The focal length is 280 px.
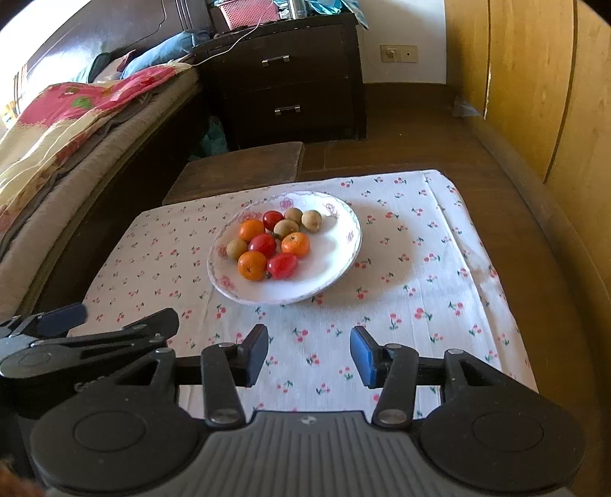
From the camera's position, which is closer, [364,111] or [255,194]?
[255,194]

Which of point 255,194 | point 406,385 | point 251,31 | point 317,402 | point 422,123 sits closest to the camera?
point 406,385

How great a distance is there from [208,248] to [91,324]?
224 mm

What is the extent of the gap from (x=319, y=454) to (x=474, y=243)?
0.337m

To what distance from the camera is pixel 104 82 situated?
64.6cm

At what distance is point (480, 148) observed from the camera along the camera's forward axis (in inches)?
34.95

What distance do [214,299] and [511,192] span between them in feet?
2.963

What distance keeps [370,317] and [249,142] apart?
96.3 centimetres

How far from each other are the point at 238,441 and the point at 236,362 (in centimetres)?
4.6

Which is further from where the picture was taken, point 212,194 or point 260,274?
point 212,194

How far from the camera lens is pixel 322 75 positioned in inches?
32.02

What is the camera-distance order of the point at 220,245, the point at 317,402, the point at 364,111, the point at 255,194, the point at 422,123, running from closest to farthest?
1. the point at 317,402
2. the point at 220,245
3. the point at 255,194
4. the point at 364,111
5. the point at 422,123

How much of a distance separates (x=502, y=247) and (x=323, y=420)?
75.3cm

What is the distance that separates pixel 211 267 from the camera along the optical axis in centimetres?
32.4

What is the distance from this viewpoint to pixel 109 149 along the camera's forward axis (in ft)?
1.514

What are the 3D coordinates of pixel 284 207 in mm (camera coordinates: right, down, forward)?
(-32, -83, 394)

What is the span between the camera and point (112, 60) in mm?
841

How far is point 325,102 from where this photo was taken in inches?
35.27

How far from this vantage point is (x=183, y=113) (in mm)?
735

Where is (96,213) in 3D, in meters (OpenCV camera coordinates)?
(-0.416, -0.103, 0.441)

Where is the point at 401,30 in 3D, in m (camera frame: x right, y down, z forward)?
(0.423, -1.064, 0.906)

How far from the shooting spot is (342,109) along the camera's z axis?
913 mm

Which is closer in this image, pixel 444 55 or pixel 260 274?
pixel 260 274
